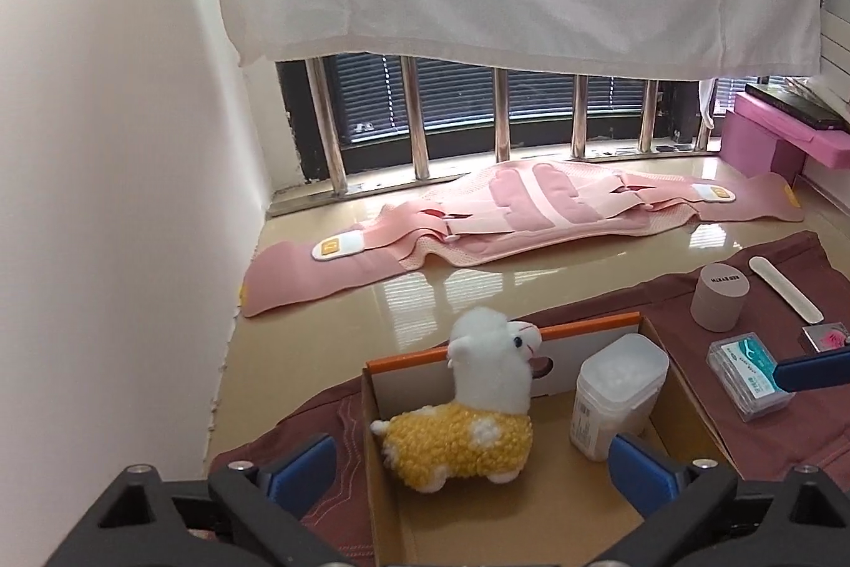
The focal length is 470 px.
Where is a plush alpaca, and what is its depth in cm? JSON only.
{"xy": [475, 434], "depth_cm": 29.9}
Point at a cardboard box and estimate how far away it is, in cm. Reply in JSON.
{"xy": [562, 511], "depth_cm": 31.4}
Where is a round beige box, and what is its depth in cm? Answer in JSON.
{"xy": [721, 288], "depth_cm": 41.4}
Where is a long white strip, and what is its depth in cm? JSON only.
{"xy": [759, 266], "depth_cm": 49.7}
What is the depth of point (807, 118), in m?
0.55
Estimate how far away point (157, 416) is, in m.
0.30
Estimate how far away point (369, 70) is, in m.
0.67
